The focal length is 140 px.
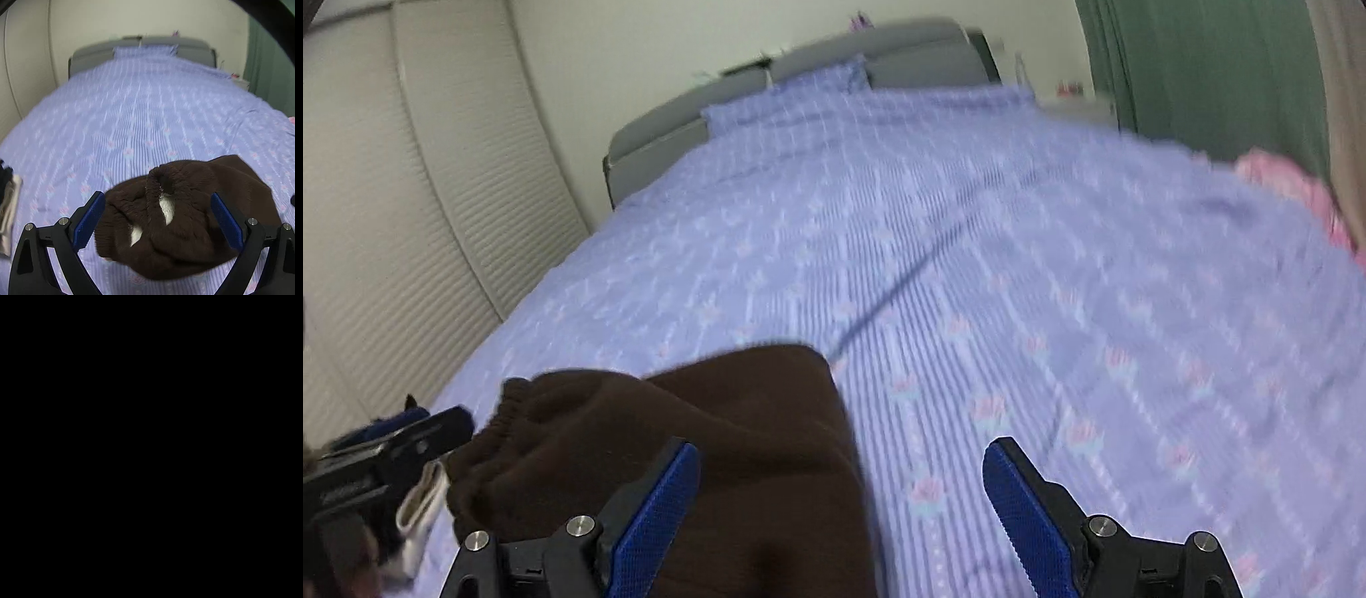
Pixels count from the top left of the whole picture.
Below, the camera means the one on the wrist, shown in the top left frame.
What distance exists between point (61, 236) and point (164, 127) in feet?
1.24

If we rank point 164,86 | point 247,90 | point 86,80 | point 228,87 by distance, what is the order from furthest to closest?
point 247,90, point 86,80, point 228,87, point 164,86

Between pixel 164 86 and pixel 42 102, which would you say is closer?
pixel 164 86

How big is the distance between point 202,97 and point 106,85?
1.844ft

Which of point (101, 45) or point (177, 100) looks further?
point (101, 45)

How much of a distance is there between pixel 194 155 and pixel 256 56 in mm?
1947

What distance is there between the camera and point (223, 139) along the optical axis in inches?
14.18

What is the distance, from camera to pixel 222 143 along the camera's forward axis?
0.35 meters

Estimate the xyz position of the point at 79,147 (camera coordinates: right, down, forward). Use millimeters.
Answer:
(-189, 0, 354)

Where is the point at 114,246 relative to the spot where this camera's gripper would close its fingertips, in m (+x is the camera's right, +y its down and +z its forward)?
(-0.053, 0.081, 0.011)

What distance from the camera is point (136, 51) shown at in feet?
4.13

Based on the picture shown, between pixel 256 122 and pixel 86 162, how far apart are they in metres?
0.61

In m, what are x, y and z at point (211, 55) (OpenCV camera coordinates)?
(0.772, -1.156, 1.327)

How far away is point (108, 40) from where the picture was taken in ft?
4.46

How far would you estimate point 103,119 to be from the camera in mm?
454

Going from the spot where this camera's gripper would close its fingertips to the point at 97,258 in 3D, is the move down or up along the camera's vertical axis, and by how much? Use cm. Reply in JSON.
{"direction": "down", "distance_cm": 13.7}

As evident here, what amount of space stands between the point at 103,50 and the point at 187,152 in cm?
164.1

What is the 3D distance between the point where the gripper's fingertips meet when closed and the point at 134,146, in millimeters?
222

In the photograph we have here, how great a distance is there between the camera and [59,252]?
0.04m

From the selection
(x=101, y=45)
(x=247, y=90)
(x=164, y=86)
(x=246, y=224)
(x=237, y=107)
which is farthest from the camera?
(x=247, y=90)

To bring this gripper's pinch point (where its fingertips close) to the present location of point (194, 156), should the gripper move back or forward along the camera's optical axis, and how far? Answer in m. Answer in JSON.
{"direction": "forward", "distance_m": 0.185}

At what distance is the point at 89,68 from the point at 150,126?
1.45 metres

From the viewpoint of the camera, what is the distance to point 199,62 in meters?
1.32

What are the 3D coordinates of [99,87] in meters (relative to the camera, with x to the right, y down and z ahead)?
(-0.297, -0.361, 0.761)

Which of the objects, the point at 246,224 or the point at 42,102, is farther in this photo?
the point at 42,102

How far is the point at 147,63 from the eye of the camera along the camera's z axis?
1.09 m

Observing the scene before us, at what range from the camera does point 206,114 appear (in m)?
0.46
